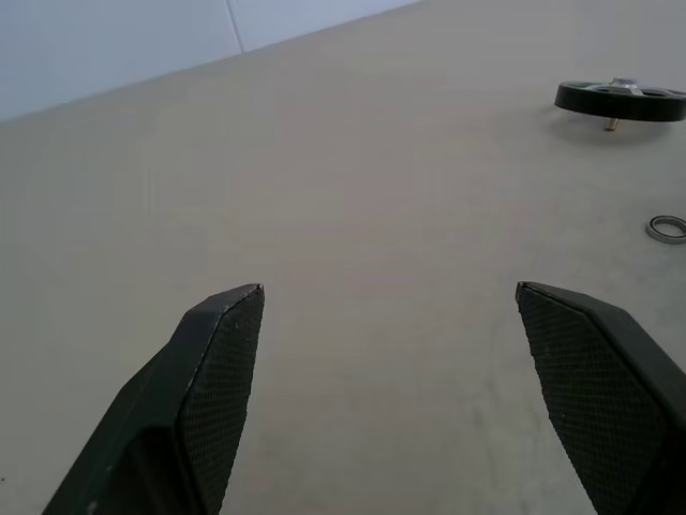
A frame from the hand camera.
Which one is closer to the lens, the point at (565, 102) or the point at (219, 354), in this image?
The point at (219, 354) is nearer.

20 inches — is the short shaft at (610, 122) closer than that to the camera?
Yes.

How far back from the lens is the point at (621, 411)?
The depth is 2.5 inches.

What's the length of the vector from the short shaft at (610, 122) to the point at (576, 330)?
Around 10.7 inches.

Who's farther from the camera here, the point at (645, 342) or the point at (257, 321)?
The point at (257, 321) is deeper.

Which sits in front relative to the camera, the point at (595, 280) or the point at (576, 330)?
It's the point at (576, 330).

